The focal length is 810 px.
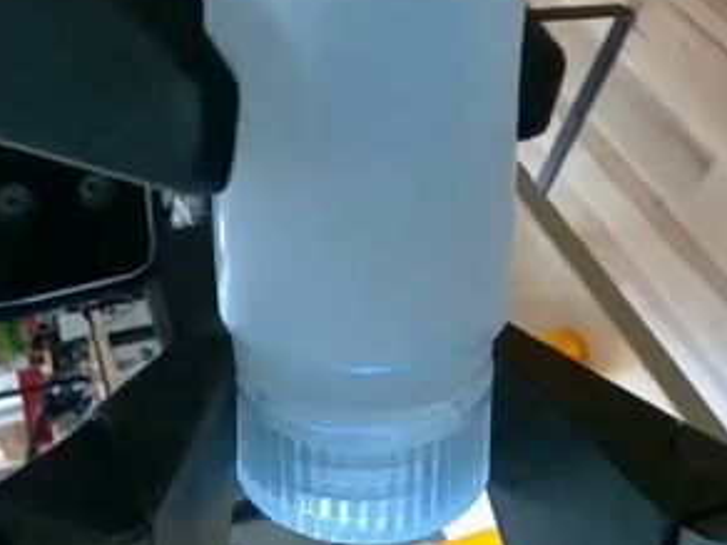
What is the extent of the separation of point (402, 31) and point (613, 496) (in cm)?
4.8

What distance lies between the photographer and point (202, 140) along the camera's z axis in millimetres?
82

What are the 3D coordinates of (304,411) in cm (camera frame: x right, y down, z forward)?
(-0.7, 1.7, 9.9)

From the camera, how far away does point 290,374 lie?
98mm

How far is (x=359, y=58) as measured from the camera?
82 mm

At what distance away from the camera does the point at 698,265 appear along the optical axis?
0.442 m

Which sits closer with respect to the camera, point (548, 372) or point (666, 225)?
point (548, 372)

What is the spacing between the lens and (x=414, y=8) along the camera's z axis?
0.082 meters

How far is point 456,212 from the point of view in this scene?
93mm

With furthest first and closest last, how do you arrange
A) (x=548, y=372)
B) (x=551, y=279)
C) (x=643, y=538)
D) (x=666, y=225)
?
(x=666, y=225), (x=551, y=279), (x=548, y=372), (x=643, y=538)

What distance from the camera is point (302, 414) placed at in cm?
9.9

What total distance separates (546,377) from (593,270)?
22.4 cm

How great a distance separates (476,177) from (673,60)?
38.2 centimetres

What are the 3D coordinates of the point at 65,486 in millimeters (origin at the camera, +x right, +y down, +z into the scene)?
(-23, 16, 62)

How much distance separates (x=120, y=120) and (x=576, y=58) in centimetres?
45.4

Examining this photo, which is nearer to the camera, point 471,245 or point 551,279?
point 471,245

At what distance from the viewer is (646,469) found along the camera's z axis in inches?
2.77

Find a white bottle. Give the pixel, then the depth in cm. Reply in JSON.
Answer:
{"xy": [364, 237], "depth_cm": 9.1}
